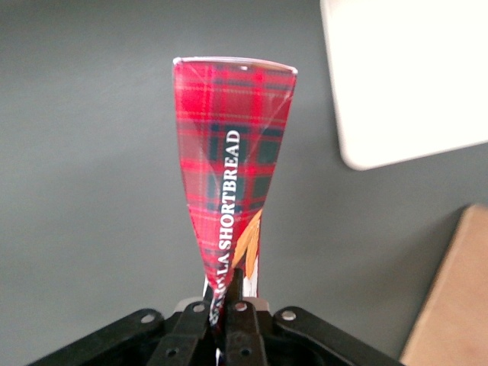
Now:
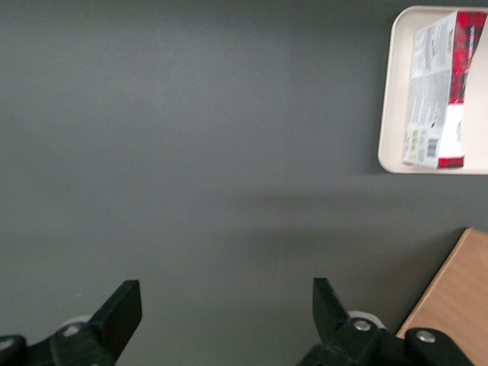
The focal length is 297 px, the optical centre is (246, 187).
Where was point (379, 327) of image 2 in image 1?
on the gripper
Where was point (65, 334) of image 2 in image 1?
on the gripper
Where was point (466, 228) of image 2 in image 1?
[467, 206]
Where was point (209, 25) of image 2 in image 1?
[107, 57]
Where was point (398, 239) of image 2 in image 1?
[392, 236]
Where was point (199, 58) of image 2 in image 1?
[109, 98]
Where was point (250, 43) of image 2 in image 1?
[161, 65]
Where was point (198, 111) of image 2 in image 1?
[128, 157]
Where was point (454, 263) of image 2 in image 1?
[462, 249]
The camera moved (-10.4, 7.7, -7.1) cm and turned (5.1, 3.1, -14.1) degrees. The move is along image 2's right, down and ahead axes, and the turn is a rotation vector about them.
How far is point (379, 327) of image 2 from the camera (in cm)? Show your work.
In image 1: it moves with the camera, so can't triangulate
Depth by eye ≈ 10.4 cm
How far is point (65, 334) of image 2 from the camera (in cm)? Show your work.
In image 1: it moves with the camera, so can't triangulate
Depth by eye ≈ 10.1 cm
